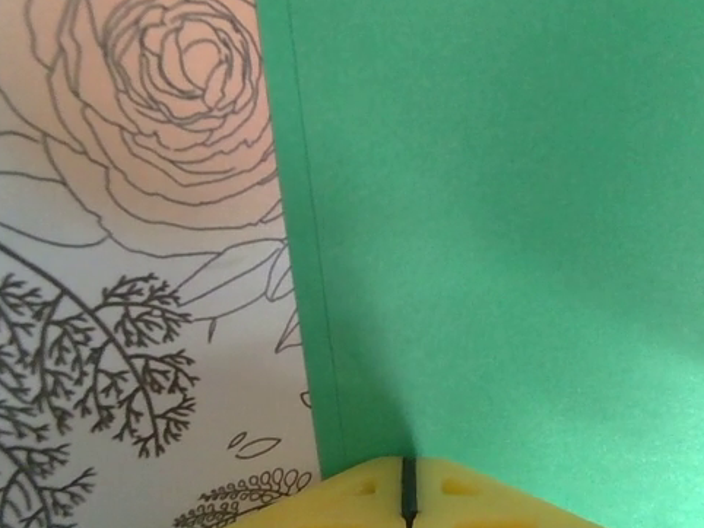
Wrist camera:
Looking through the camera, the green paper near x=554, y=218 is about 9 cm away.
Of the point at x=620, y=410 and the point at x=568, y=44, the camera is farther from the point at x=620, y=410.
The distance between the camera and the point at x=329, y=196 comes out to 7 cm.
